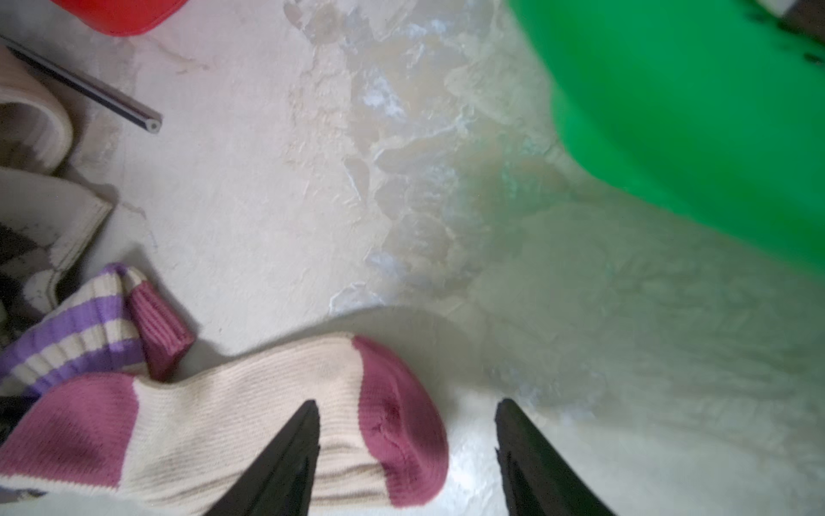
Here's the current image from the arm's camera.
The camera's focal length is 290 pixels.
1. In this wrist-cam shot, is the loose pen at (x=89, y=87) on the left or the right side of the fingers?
Pretty sure it's left.
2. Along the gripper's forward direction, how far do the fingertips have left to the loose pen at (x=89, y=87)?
4.6 in in the pointing direction.
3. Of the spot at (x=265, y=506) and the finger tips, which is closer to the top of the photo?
The finger tips are nearer the top of the photo than the spot at (x=265, y=506).
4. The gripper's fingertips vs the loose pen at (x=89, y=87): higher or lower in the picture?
In the picture, the gripper's fingertips appear lower than the loose pen at (x=89, y=87).
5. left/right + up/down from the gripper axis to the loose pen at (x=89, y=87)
Shift 7.0 in to the left and 3.7 in up.
